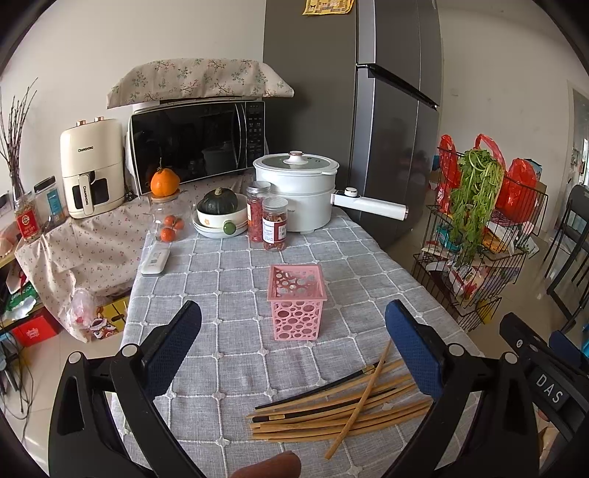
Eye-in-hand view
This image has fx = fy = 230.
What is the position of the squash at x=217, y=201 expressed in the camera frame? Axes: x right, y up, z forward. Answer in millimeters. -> (-201, 102, 566)
